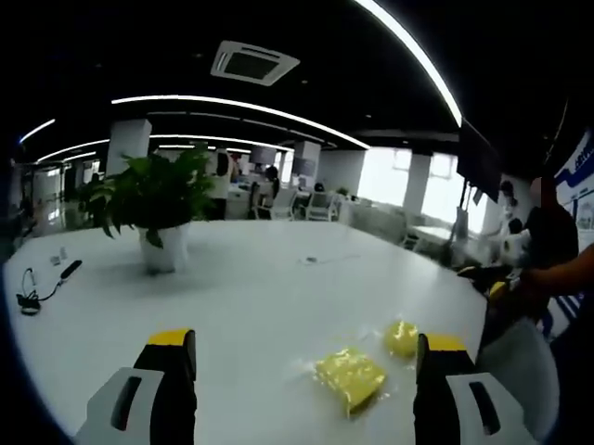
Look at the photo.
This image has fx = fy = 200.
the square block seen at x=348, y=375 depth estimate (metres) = 0.21
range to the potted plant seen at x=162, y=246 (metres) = 0.36
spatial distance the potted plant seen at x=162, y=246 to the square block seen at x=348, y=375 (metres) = 0.44
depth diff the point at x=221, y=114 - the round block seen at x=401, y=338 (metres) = 3.58
